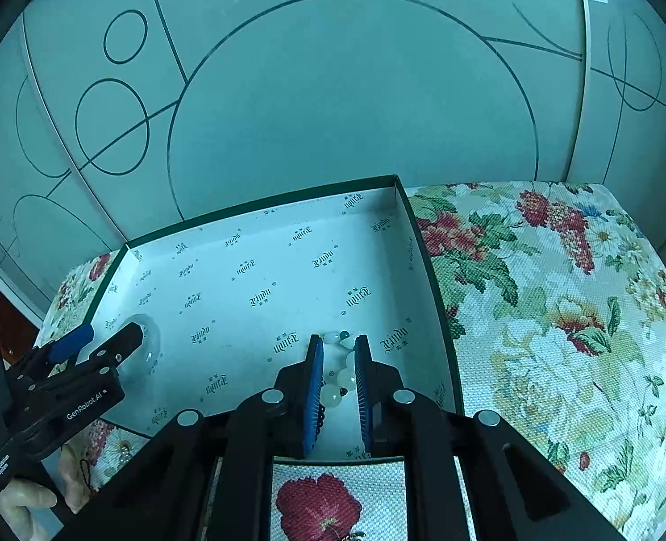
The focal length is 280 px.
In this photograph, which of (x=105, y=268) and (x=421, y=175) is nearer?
(x=421, y=175)

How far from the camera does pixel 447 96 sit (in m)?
0.23

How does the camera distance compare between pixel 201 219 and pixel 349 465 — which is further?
pixel 201 219

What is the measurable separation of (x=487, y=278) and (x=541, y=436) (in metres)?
0.12

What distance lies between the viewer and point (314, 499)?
110mm

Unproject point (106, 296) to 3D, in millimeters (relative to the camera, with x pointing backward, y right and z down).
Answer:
(-236, -261, 28)

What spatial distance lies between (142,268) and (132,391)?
0.17 metres

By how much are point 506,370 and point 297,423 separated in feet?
0.43

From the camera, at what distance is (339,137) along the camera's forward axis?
27.2 centimetres

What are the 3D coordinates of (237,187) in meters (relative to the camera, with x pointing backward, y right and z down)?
(-0.321, -0.120, -0.105)

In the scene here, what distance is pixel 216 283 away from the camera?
0.23 metres

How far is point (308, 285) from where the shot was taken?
0.21 metres

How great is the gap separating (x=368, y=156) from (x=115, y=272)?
1.078 ft

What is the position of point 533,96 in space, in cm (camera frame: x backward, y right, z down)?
(-20.2, 22.6, -20.0)

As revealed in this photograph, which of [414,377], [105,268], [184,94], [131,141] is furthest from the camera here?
[105,268]

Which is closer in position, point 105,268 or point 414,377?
point 414,377

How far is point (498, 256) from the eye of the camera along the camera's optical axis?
189mm

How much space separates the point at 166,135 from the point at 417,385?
360 millimetres

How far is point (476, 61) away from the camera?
0.19m

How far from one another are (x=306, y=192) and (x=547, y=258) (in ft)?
0.72

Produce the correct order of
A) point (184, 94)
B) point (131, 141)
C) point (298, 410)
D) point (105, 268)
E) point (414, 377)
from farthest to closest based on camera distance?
point (105, 268) → point (131, 141) → point (184, 94) → point (414, 377) → point (298, 410)

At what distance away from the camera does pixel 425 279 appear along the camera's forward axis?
161mm

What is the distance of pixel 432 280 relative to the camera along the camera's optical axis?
5.94 inches
